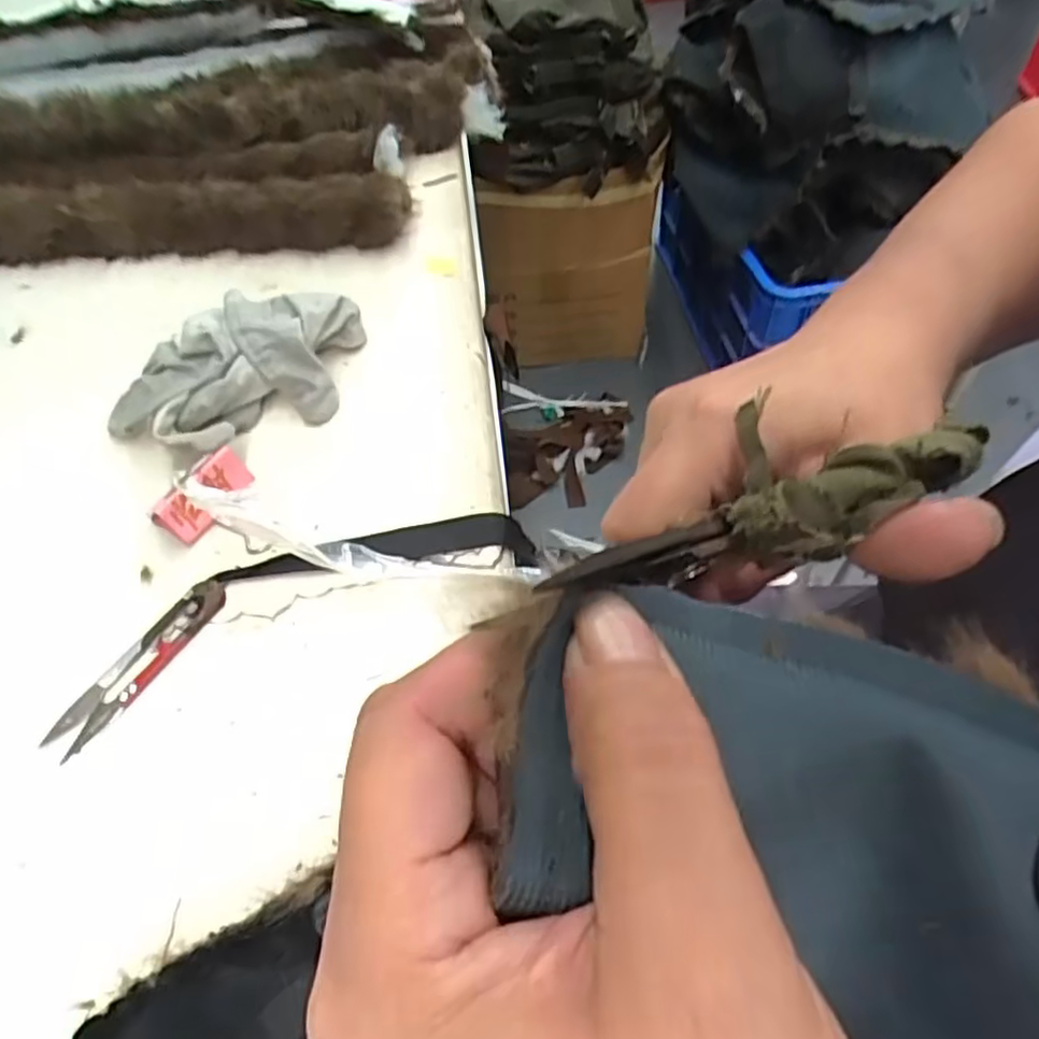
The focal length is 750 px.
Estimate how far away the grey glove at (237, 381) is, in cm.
43.2
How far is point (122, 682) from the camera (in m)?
0.35
